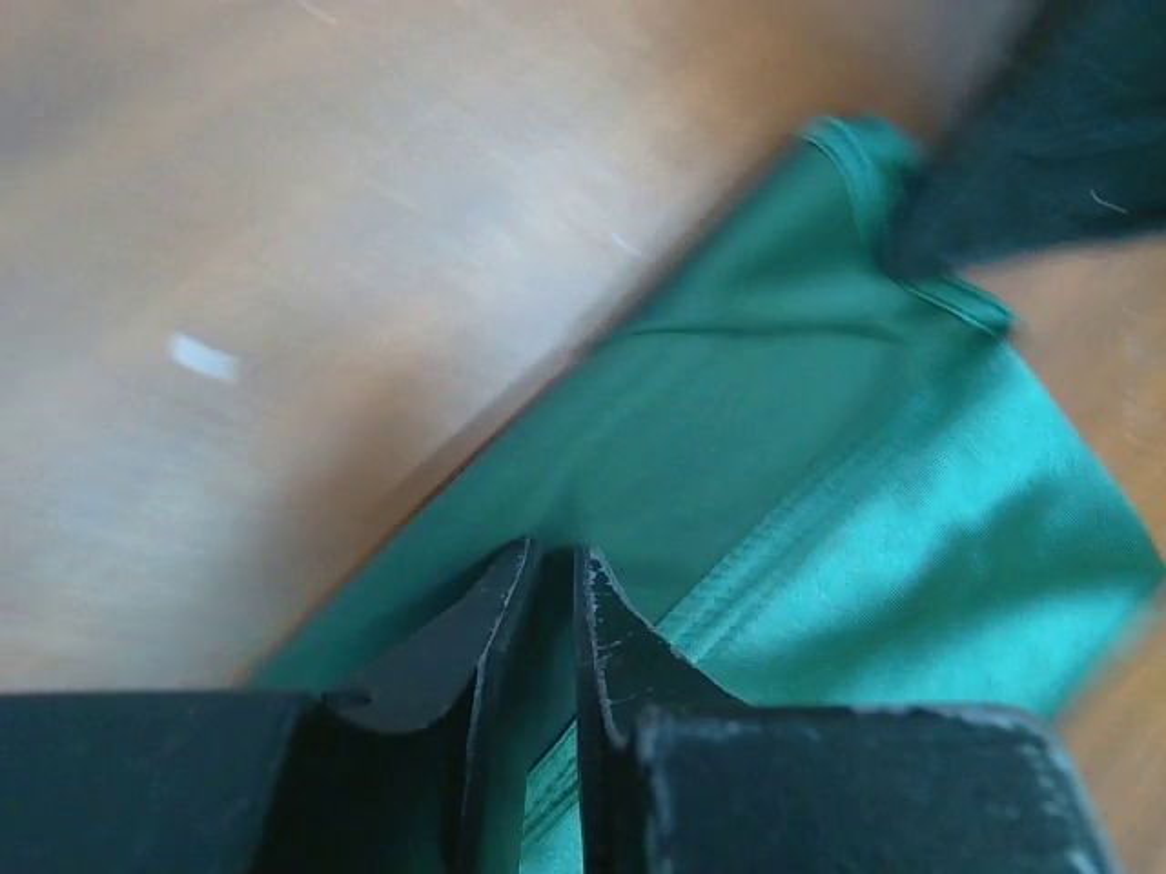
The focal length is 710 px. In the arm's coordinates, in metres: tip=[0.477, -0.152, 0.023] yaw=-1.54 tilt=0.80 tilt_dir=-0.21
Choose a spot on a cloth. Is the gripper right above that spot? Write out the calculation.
Cloth: pixel (811, 456)
Where the gripper would land: (555, 559)
Error right in the image ~ 0.062 m
Error up in the image ~ 0.021 m
Image right, in the arm's axes = (cos(yaw), sin(yaw)) = (cos(-1.54), sin(-1.54)) = (0.031, -1.000)
Image up, in the arm's axes = (-sin(yaw), cos(yaw)) = (1.000, 0.031)
Move = error right * image right + error up * image up = 0.062 * (0.031, -1.000) + 0.021 * (1.000, 0.031) = (0.023, -0.061) m
Target = tip + move = (0.477, -0.152) + (0.023, -0.061) = (0.500, -0.213) m
Distance to move = sqrt(0.023**2 + (-0.061)**2) = 0.065 m
Lined up (within 0.02 m)? 0.065 >= 0.02, so no
